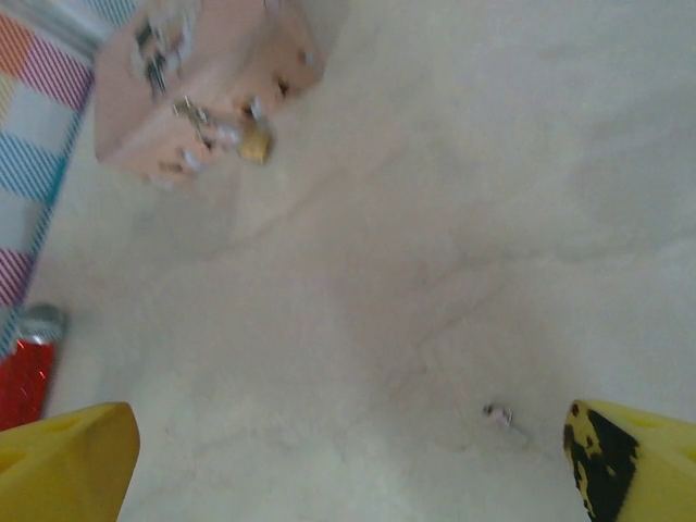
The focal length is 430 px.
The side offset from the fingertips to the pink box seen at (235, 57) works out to 9.8 centimeters left.
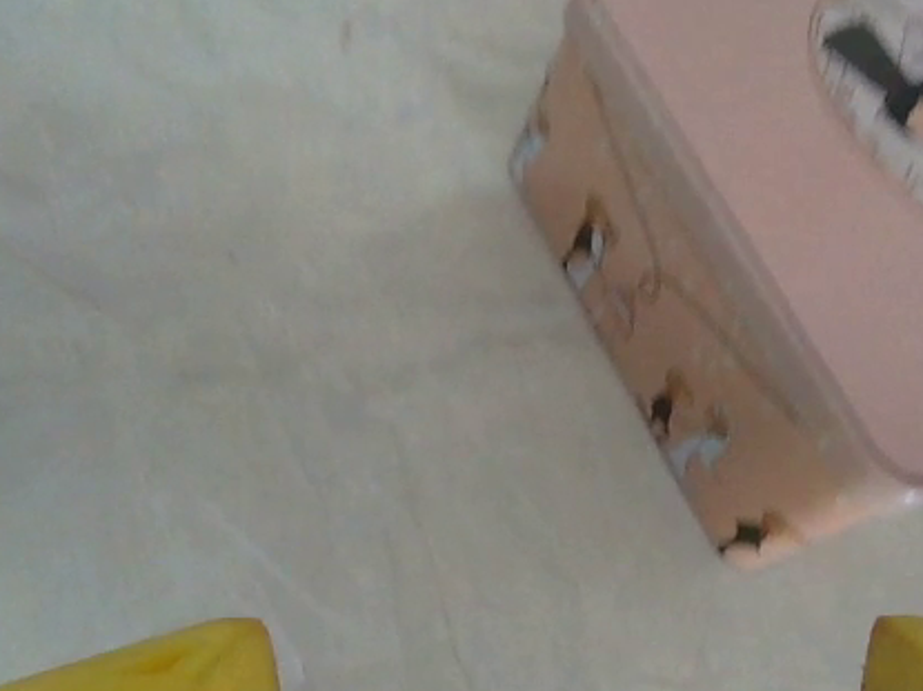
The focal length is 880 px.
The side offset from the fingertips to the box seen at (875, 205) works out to 9.0 centimeters right.
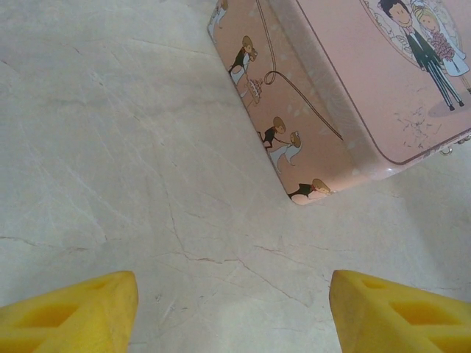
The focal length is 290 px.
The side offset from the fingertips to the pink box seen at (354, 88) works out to 6.7 centimeters right.
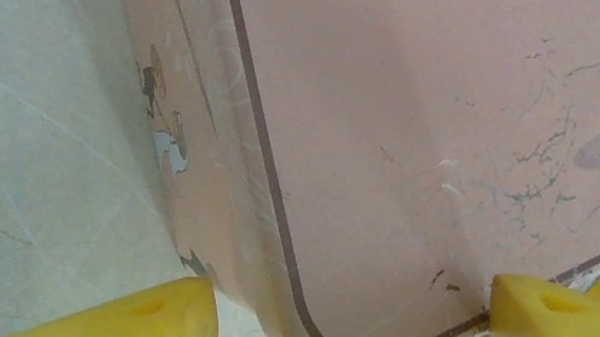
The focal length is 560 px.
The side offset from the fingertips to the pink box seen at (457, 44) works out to 1.8 centimeters right.
